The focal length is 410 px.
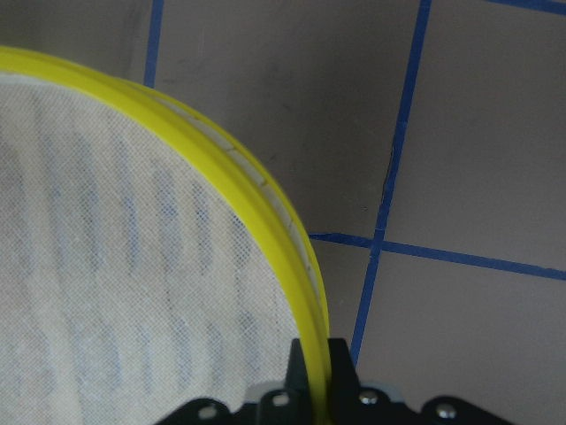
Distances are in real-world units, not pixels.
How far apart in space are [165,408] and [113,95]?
12.5 centimetres

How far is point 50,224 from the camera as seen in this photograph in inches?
6.08

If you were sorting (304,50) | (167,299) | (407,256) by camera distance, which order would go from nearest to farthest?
(167,299), (304,50), (407,256)

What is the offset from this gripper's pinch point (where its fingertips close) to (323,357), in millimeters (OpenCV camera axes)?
(0, -16, -36)

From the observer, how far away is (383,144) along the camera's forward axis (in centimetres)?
38.3

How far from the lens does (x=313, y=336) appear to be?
12.1 cm

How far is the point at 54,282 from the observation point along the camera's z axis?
6.25 inches

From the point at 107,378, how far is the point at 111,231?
2.43 inches

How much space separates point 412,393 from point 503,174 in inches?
9.41

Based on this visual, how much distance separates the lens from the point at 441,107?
37.7 cm

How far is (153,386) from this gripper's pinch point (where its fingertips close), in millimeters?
67

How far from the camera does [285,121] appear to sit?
0.382 m

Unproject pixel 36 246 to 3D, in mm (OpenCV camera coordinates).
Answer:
(-97, 14, 156)

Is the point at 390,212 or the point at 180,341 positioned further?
the point at 390,212

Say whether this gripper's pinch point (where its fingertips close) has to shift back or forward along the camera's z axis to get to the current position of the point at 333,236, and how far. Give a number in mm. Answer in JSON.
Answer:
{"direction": "forward", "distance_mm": 239}

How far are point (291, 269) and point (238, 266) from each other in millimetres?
39

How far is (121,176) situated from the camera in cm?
14.9

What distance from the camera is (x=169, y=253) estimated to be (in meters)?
0.155

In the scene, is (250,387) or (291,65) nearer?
(250,387)

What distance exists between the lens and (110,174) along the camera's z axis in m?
0.150

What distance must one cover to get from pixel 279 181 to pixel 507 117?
0.219 metres

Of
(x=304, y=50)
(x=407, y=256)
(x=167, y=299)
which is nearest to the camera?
(x=167, y=299)

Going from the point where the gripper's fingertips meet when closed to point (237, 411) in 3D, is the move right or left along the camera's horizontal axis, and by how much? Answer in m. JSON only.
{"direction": "left", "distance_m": 0.025}

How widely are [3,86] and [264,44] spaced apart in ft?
0.874

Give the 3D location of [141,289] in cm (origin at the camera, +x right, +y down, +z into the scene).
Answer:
(-5.7, 3.1, 15.8)

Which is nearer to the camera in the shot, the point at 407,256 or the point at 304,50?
the point at 304,50

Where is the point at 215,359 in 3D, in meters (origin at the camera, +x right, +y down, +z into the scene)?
(-0.029, 0.059, 0.162)
